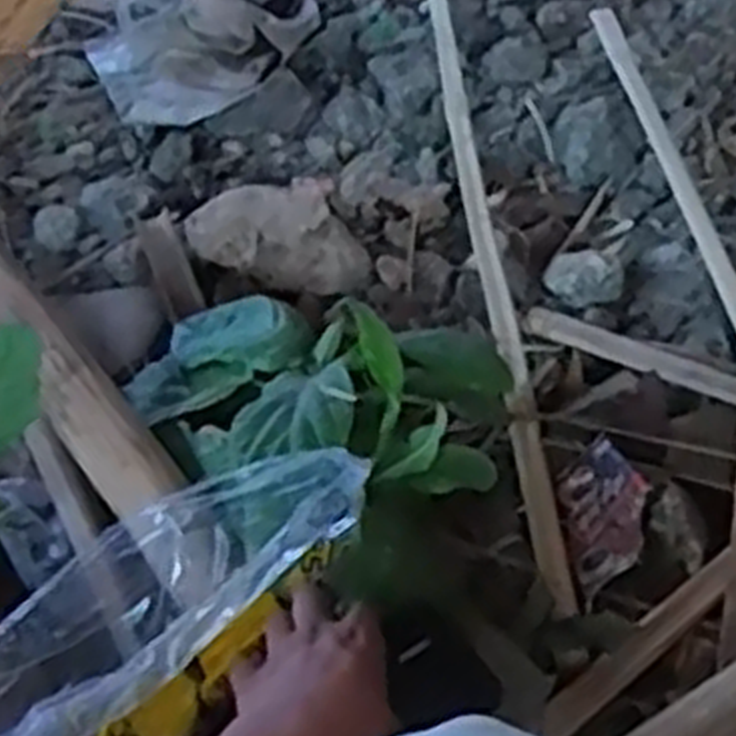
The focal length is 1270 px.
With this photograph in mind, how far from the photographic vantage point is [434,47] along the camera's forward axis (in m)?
1.33

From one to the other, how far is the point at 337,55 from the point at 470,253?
33.9 centimetres

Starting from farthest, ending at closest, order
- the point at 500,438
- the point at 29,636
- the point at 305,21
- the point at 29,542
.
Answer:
the point at 305,21, the point at 500,438, the point at 29,542, the point at 29,636

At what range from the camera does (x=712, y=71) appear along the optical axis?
1283 mm

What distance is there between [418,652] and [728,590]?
248mm

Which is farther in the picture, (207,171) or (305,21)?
(305,21)

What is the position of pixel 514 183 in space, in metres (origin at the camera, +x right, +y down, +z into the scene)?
(0.138, -0.174, 1.203)

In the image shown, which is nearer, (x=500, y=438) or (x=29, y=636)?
(x=29, y=636)

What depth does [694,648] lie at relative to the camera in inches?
32.63

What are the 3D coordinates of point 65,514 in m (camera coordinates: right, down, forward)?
(-0.218, 0.106, 0.918)

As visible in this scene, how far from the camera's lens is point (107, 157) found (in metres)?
1.30

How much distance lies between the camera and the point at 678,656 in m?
0.83

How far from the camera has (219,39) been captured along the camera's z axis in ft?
4.39

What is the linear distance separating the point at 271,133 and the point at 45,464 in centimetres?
49.3

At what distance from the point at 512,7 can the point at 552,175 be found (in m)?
0.29

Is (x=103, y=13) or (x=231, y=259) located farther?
(x=103, y=13)

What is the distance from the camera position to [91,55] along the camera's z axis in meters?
1.43

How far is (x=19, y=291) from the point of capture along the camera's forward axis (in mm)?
943

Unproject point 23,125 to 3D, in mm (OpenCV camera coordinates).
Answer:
(-353, -248, 1320)

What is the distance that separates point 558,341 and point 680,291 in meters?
0.14

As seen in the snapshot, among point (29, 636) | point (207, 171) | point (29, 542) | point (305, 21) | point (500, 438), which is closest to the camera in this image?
point (29, 636)

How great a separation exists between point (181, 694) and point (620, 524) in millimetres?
345

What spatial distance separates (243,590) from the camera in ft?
2.27
